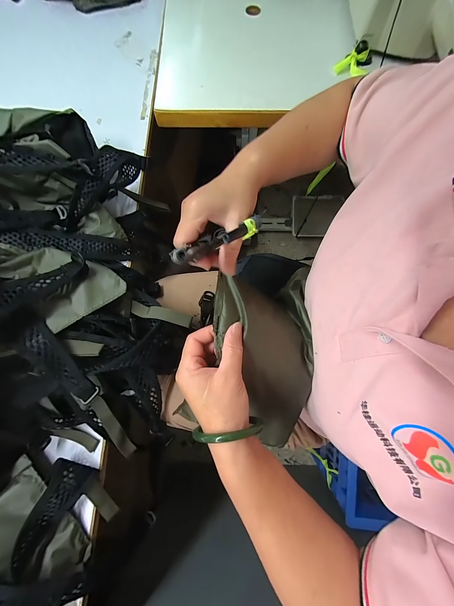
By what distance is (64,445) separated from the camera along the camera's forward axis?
1.258ft

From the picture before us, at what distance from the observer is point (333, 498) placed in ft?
2.105

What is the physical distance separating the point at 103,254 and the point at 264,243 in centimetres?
97.5

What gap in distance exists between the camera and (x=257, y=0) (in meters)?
0.576

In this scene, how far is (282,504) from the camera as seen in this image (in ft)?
0.680

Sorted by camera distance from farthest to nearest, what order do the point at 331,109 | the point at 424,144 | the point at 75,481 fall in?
the point at 75,481
the point at 331,109
the point at 424,144

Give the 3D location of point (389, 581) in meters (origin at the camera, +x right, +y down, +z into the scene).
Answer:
(0.127, 0.216, 0.181)

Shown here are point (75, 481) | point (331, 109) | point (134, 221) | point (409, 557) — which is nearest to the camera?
point (409, 557)

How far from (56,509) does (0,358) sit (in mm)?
231

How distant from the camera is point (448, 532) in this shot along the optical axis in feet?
0.513

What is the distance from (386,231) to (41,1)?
1.043 metres

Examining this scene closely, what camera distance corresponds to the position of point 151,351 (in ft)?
1.199

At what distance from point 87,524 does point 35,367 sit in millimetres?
266

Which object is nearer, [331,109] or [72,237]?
[331,109]

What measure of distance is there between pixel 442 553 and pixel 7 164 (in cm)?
65.0

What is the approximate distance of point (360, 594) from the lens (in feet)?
0.640

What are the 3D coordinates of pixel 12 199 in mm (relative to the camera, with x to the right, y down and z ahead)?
(-367, -177, 398)

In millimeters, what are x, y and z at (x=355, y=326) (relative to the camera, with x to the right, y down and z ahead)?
(135, 25, 245)

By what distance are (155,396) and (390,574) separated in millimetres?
328

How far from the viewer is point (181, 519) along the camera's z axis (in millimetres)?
668

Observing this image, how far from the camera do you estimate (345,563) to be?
20.5 centimetres

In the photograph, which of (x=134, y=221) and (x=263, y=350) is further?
(x=134, y=221)

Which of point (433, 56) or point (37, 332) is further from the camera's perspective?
point (433, 56)
